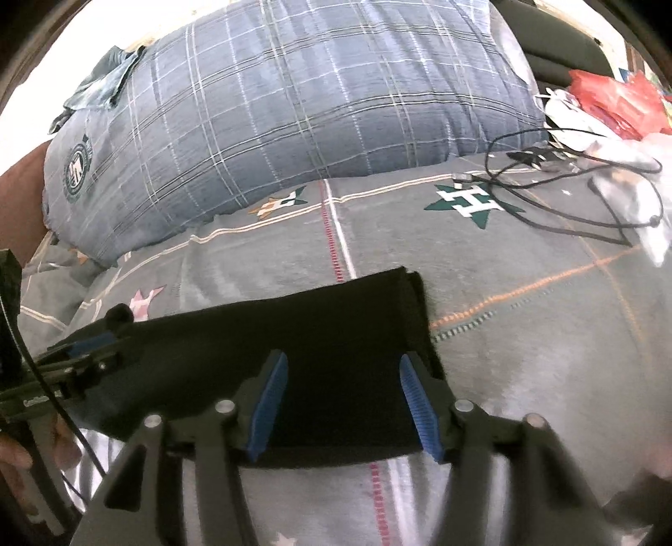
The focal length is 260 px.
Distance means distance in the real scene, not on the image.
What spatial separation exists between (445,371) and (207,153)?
0.460 m

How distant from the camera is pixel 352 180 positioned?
1.180ft

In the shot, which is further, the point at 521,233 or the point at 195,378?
the point at 521,233

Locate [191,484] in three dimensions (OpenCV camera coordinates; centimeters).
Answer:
(-10.2, 13.3, 11.5)

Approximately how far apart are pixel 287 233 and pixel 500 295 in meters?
0.215

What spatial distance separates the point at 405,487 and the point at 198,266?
294 millimetres

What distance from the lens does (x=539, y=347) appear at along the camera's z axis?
128 millimetres

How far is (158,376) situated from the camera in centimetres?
14.6

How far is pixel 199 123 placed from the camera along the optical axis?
1.078 ft

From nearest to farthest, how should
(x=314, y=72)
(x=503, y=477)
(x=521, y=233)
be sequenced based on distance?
(x=503, y=477)
(x=521, y=233)
(x=314, y=72)

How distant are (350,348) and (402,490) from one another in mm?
86

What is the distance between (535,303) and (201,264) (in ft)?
1.080

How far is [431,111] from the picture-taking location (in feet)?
1.116

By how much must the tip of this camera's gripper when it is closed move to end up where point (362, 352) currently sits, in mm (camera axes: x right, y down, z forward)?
(10, -3, 4)

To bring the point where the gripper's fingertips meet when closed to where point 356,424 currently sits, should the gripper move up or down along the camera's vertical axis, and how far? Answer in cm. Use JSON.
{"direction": "down", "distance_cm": 2.9}

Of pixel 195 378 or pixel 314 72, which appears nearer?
pixel 195 378

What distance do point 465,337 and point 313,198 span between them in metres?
0.267

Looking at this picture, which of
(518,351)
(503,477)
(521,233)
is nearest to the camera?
(503,477)

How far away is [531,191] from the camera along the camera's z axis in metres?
0.239

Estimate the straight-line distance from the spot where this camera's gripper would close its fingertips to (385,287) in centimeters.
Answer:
5.2

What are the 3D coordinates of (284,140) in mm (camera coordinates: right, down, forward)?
(-93, -240, 361)

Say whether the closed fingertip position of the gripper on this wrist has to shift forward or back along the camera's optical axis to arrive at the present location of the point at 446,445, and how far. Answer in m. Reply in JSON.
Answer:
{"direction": "back", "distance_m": 0.066}

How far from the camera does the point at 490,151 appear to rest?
382mm

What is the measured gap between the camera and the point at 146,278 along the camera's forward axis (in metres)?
0.301

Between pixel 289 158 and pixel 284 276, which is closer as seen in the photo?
pixel 284 276

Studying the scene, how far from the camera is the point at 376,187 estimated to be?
1.028 feet

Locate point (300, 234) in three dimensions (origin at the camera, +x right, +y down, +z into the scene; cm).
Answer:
(-4.3, -5.7, 26.4)
